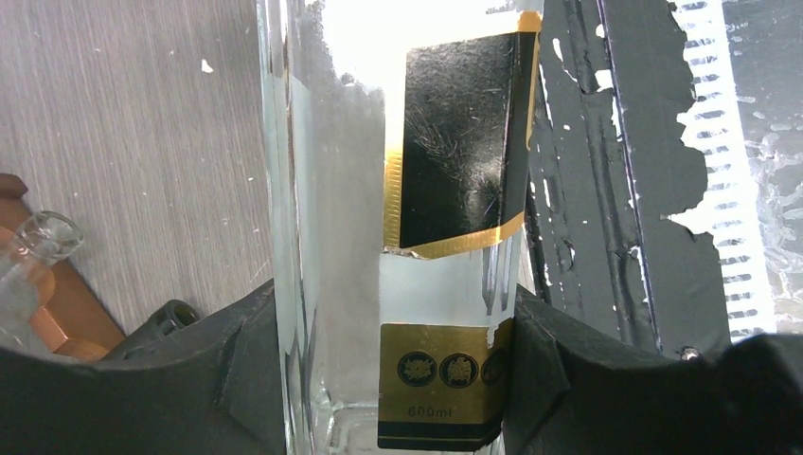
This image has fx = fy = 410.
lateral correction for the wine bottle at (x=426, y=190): 0.8cm to the right.
